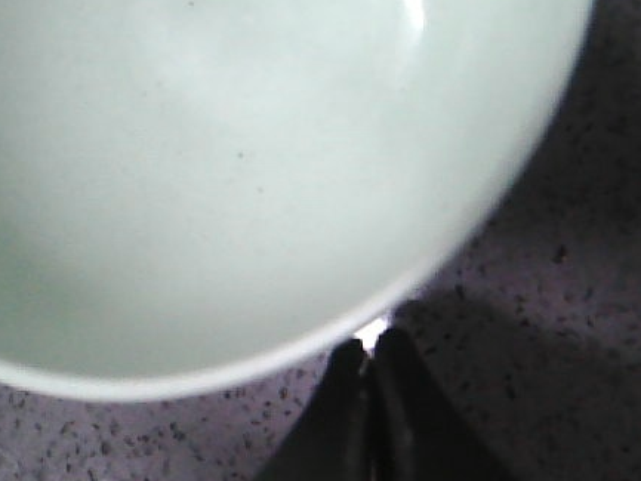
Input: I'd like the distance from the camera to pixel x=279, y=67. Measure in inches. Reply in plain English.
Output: Pixel x=279, y=67 lies at roughly 6.0 inches from the camera.
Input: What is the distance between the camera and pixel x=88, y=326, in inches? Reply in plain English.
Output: From the viewpoint of this photo, pixel x=88, y=326 is 4.6 inches away.
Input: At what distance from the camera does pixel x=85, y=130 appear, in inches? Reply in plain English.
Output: The range from the camera to pixel x=85, y=130 is 6.0 inches.
